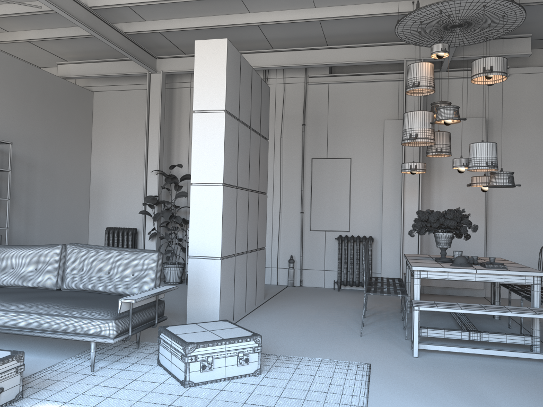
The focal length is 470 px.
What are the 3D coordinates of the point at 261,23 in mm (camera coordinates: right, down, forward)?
(-149, -2726, 7120)

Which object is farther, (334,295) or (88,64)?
(88,64)

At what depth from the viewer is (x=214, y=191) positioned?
17.2ft

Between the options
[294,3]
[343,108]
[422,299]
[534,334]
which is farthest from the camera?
[343,108]

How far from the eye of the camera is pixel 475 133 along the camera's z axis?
7.85 meters

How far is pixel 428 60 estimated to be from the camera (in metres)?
7.64

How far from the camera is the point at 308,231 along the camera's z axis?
8.62 m

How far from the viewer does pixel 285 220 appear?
8724 millimetres

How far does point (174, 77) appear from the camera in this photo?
9338 millimetres

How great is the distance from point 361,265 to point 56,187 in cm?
577

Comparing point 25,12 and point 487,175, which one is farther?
point 487,175

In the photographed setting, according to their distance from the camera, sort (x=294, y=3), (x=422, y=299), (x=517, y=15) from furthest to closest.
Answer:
(x=422, y=299), (x=294, y=3), (x=517, y=15)

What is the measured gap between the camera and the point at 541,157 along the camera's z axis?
25.5 ft

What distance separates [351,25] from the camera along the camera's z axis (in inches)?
294

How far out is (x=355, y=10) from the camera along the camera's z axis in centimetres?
672

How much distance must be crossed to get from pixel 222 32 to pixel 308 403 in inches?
251

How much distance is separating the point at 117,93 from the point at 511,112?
292 inches

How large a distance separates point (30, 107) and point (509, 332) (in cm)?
797

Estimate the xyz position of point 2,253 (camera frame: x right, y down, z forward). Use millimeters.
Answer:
(-2672, 497, 4669)

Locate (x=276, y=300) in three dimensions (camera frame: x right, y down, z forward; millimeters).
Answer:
(68, 1465, 7117)

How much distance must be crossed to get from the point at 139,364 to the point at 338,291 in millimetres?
4753

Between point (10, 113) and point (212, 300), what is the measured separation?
499 centimetres

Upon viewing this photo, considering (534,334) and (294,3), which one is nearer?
(534,334)
